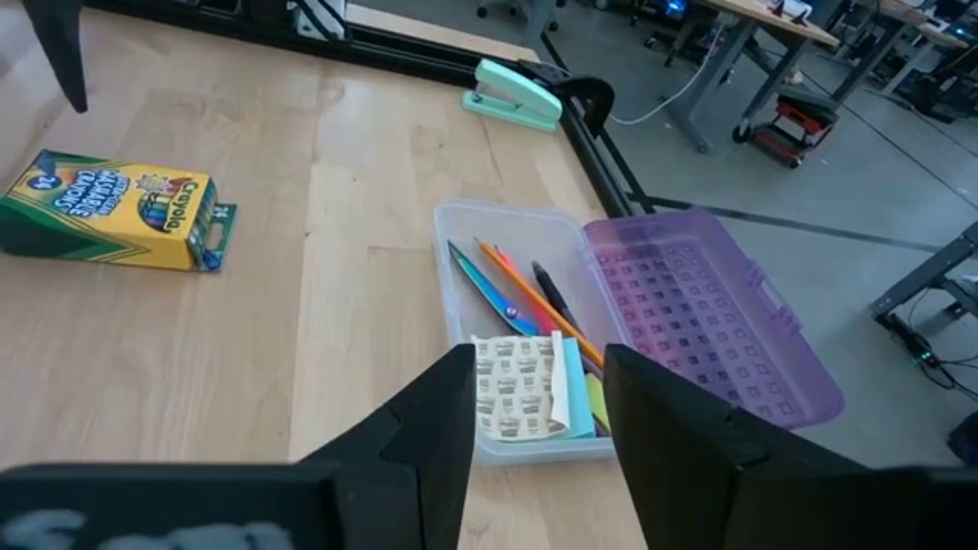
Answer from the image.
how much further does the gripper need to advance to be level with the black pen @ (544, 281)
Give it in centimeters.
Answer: about 28.1 cm
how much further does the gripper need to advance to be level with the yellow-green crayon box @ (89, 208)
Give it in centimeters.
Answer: about 19.4 cm
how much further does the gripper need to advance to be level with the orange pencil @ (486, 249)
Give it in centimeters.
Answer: about 29.5 cm
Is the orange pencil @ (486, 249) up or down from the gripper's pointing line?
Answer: down
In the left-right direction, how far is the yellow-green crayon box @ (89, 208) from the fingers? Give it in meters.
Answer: 0.253 m to the left
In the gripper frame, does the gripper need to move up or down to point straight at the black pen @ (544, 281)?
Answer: down
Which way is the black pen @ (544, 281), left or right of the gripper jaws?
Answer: right
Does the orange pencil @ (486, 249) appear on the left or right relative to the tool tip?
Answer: left
